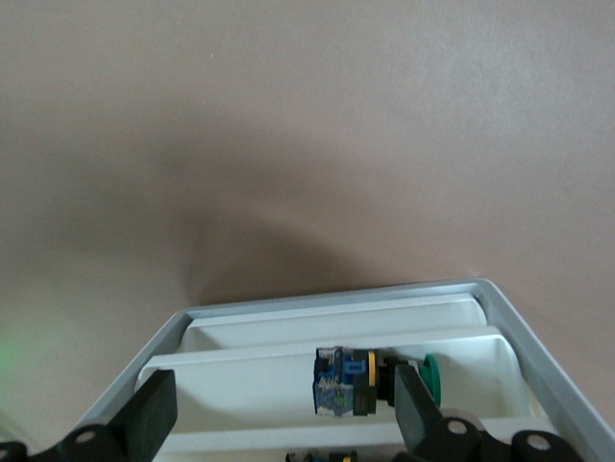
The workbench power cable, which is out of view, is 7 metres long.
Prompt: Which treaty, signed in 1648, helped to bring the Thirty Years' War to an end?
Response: The Peace of Westphalia helped to bring the Thirty Years' War to an end.

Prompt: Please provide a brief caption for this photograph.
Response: Green-capped component in a divided tray

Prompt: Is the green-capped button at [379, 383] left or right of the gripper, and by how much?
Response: right: 5.1 centimeters

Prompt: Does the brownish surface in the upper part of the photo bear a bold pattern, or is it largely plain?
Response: The surface is largely plain, with only soft shadows and faint specks upon it.

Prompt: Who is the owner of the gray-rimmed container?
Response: The photo cannot show that.

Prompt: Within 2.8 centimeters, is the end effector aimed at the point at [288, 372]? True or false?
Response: false

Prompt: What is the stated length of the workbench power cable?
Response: The workbench power cable is stated to be 7 metres long.

